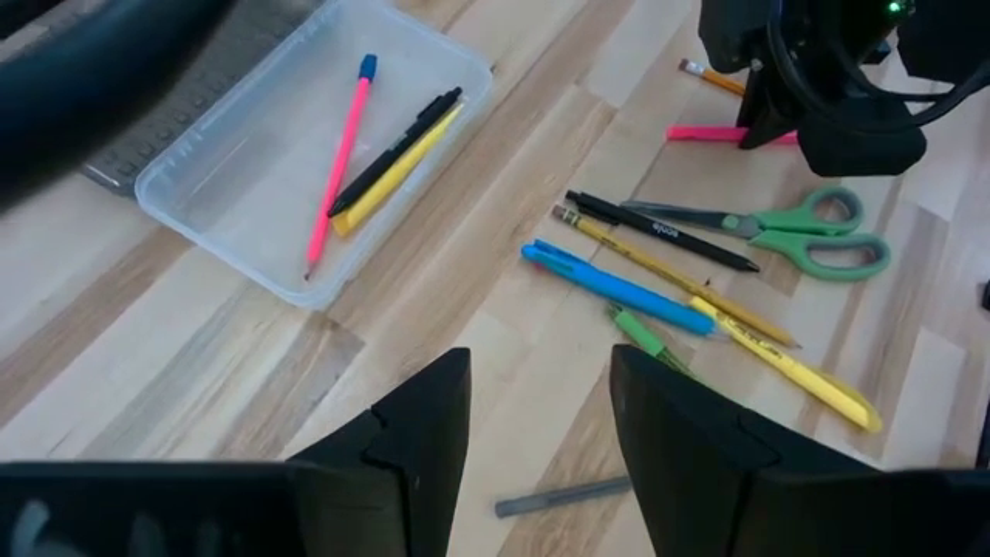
[request] Shifting my gaze from the pink pencil at <342, 163> to the yellow marker at <789, 369> in this shot, do my eyes move left or right?
[reply] right
[request] In image pixels, stepping by dx = x of the pink pencil at <342, 163> minus x of the black pen at <658, 232> moves you which way, right or left?
[reply] left
[request] Suppose the image is mirrored so that its top and bottom trade places. Is the yellow marker at <789, 369> then on the left or right side?
[reply] right
[request] Suppose a gust pushed the black pen at <658, 232> leftward in the camera's view. Would that bring it nearer to the yellow pen at <387, 175> side to side?
[reply] yes
